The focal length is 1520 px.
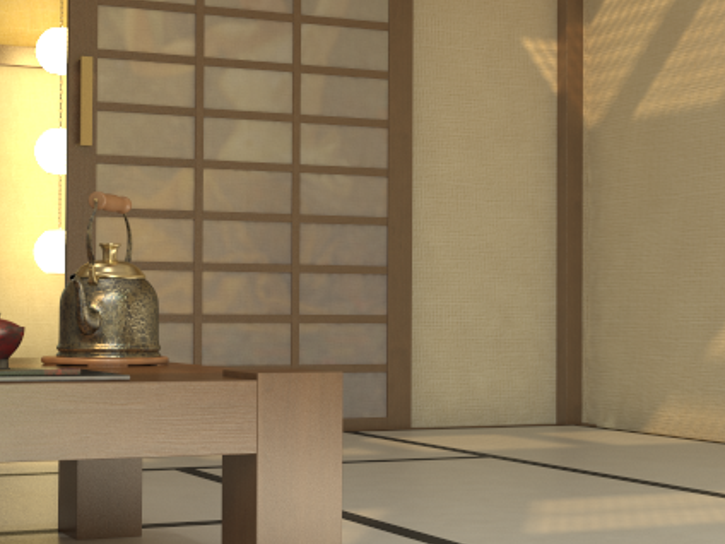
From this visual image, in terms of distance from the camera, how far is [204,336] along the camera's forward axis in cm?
529

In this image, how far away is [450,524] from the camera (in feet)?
10.2

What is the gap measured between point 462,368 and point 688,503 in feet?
7.85

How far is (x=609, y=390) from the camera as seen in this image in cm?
593

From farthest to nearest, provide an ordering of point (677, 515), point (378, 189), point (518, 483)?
1. point (378, 189)
2. point (518, 483)
3. point (677, 515)

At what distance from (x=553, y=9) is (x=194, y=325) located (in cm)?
200

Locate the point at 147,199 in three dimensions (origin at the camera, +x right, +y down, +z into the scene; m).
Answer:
(-0.74, -0.25, 5.20)

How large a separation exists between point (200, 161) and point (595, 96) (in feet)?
5.54

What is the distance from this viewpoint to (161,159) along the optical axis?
17.1 ft

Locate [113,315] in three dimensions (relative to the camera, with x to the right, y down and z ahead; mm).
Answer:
(-418, 73, 2524)

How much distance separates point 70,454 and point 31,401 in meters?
0.09

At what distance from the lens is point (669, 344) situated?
561 cm

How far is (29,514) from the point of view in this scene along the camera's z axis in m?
3.18

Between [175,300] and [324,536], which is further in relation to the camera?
[175,300]

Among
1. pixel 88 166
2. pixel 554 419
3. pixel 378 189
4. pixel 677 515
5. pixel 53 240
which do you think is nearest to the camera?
pixel 677 515

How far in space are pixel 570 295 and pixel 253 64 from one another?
5.22 ft

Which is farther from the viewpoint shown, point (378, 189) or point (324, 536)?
point (378, 189)

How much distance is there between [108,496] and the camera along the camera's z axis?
9.38 ft

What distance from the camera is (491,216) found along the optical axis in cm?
594

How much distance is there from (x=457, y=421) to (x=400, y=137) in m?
1.12

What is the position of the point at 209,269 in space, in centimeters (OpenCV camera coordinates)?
(-54, -1, 529)

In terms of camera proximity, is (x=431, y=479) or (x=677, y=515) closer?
(x=677, y=515)

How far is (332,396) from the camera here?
2.11 m
